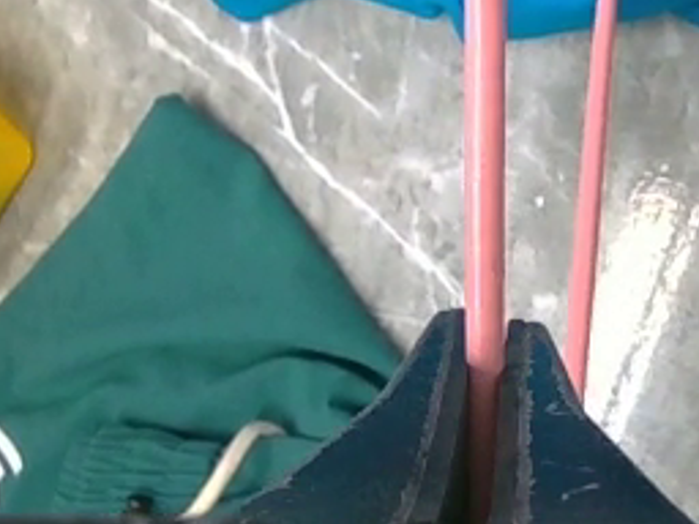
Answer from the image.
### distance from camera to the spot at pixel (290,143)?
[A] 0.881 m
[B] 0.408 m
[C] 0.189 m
[B] 0.408 m

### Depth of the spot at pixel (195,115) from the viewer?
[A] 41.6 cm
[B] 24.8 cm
[A] 41.6 cm

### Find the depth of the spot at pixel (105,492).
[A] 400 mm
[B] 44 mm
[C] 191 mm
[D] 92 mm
[A] 400 mm

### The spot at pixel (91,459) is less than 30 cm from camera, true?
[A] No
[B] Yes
[A] No

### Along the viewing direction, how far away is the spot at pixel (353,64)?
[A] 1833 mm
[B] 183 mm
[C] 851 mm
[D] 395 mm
[D] 395 mm

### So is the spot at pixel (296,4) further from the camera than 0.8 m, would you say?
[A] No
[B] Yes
[A] No

